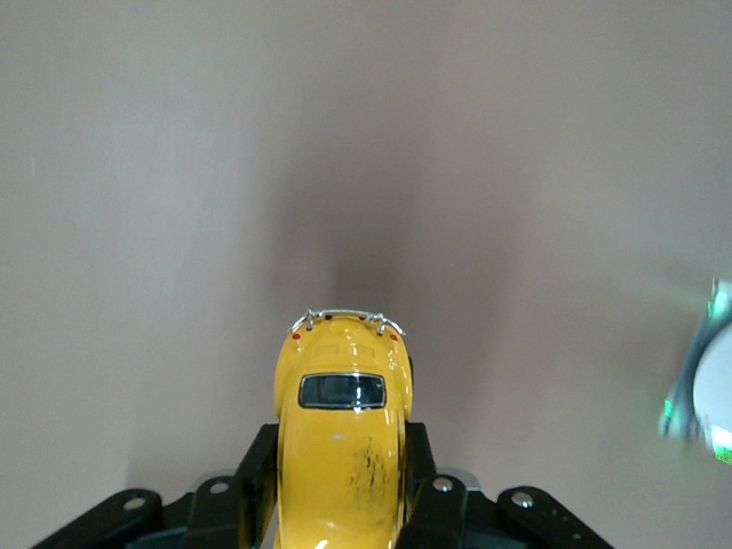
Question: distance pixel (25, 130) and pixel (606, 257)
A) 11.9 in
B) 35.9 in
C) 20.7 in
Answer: C

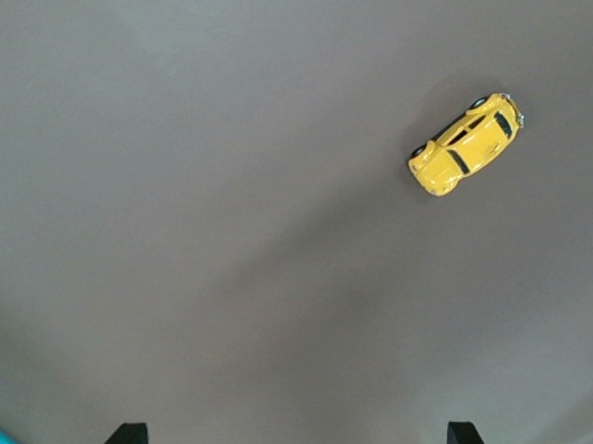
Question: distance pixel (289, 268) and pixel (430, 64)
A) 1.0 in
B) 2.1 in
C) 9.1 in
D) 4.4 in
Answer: C

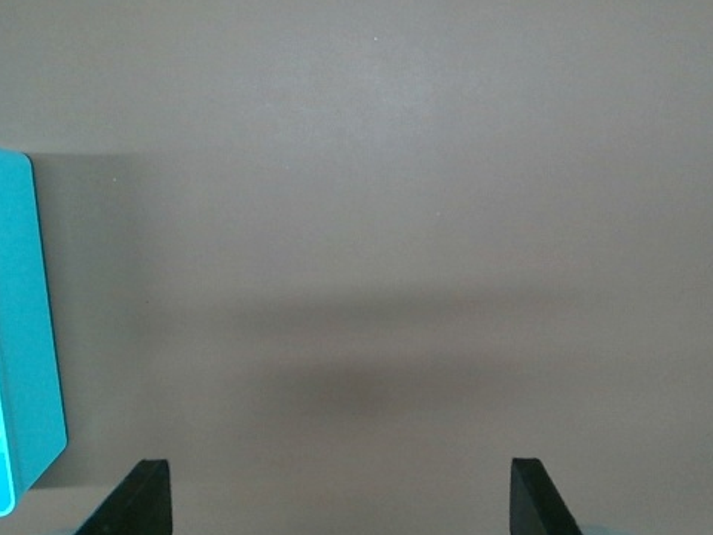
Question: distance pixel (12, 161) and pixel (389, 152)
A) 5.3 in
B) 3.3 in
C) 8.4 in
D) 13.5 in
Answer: D

